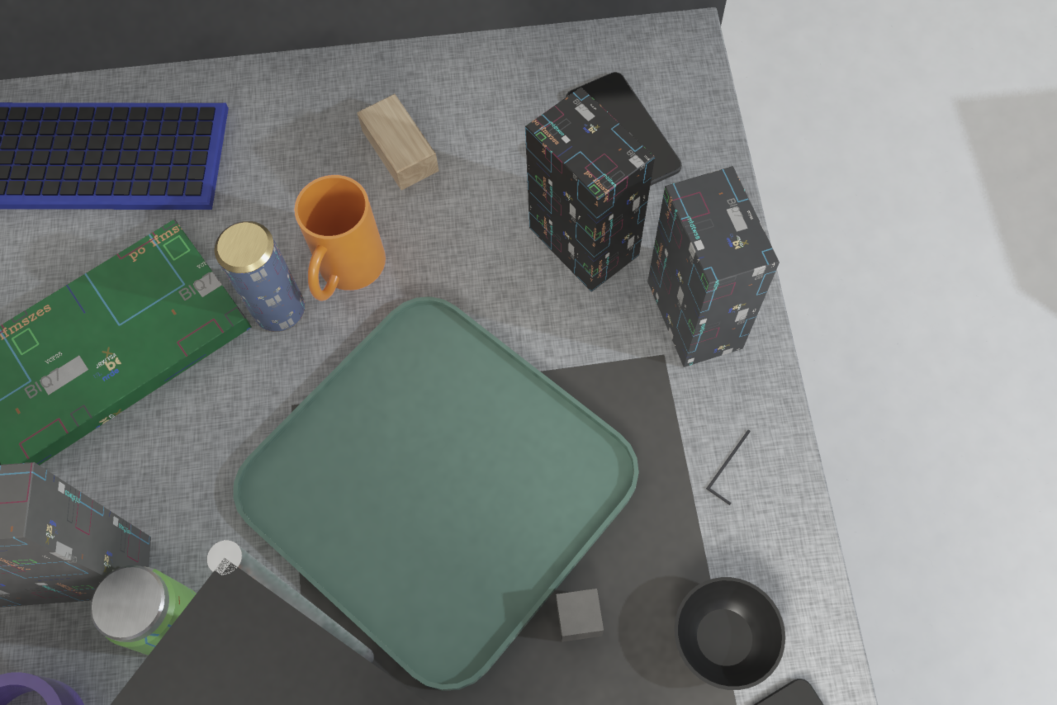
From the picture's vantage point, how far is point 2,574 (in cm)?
80.9

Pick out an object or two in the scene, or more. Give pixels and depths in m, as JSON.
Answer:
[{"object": "can", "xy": [260, 275], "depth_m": 0.919}, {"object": "bowl", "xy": [729, 633], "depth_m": 0.896}]

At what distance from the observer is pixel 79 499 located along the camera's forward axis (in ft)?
2.631

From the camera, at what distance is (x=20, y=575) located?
81.6 centimetres

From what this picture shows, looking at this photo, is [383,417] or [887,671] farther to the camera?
[887,671]

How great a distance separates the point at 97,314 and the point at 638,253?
542mm

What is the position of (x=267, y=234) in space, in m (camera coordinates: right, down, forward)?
(-0.233, -0.105, 0.918)

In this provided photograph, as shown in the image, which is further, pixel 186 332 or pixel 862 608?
pixel 862 608

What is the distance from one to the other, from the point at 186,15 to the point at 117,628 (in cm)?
64.8

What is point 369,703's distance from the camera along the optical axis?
48.9cm

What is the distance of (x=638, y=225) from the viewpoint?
0.986m

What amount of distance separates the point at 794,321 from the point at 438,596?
1.065 metres

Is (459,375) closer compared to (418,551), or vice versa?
(418,551)

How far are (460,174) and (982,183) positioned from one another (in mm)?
1215

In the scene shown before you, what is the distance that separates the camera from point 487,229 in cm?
106.8

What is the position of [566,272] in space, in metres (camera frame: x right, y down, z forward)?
(0.038, -0.082, 1.046)

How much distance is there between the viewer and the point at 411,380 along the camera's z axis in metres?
0.998

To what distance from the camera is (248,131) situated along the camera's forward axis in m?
1.123
